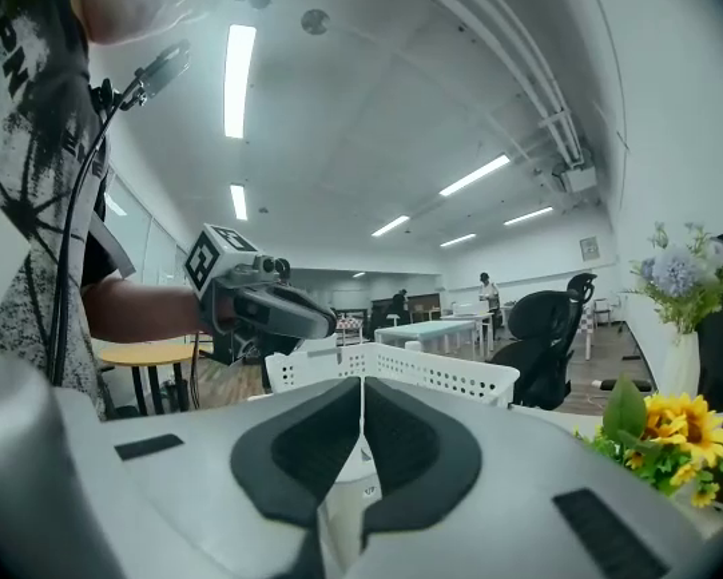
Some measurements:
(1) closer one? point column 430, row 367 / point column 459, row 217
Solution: Measured from the camera, the closer of point column 430, row 367 and point column 459, row 217 is point column 430, row 367.
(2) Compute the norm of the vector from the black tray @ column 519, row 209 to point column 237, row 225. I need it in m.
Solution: I don't see the black tray anywhere in the frame.
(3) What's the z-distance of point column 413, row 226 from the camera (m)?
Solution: Point column 413, row 226 has a depth from the camera of 6.02m.
